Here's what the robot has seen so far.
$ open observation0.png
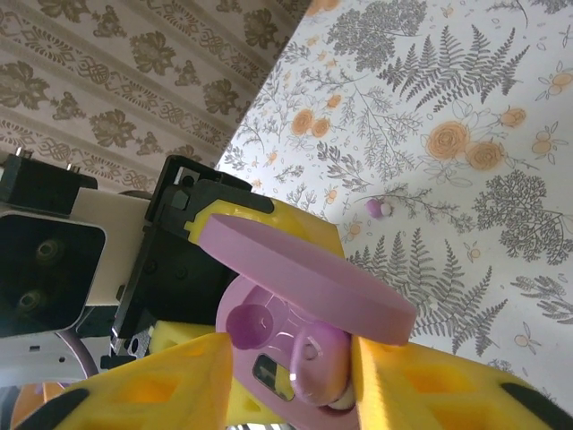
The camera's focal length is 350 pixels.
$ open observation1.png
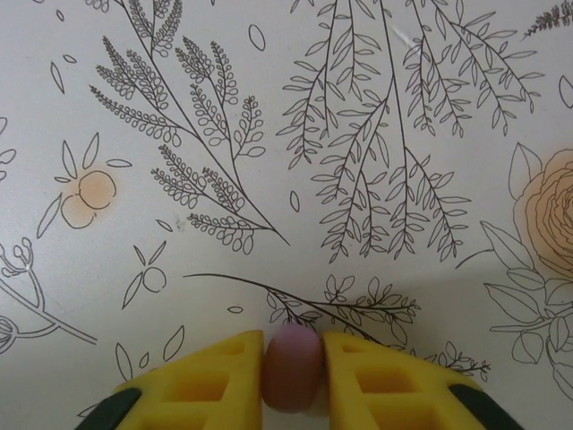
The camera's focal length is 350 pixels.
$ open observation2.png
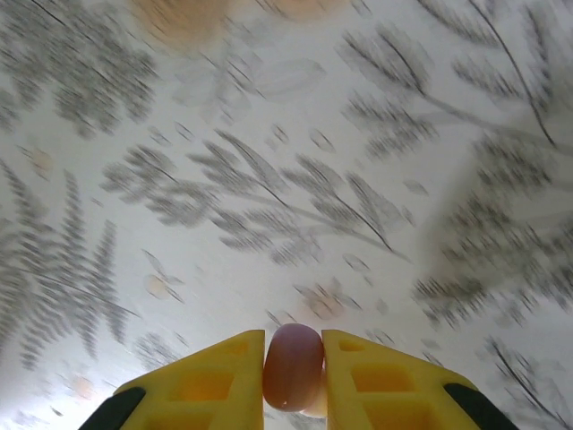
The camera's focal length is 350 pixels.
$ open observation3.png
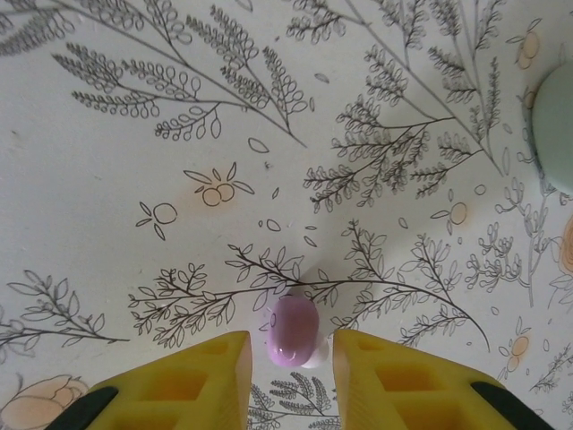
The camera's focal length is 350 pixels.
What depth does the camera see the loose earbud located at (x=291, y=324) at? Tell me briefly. I'd estimate 10.4cm.
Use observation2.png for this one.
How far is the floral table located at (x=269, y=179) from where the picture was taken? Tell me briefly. 10.9cm, roughly.
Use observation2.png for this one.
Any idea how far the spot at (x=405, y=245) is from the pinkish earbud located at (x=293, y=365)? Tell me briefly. I get 4.4cm.
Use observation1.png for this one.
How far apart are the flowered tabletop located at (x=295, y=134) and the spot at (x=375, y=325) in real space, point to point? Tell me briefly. Somewhere around 5.7cm.
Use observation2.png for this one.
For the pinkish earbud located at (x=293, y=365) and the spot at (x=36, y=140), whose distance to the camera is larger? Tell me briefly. The spot at (x=36, y=140) is the farther one.
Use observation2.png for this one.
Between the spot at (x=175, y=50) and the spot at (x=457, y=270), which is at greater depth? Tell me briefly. The spot at (x=175, y=50), by depth.
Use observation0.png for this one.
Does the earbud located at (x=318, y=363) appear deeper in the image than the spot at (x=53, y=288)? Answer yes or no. No
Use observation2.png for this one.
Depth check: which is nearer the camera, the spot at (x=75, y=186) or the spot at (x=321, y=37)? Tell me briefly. The spot at (x=321, y=37) is in front.
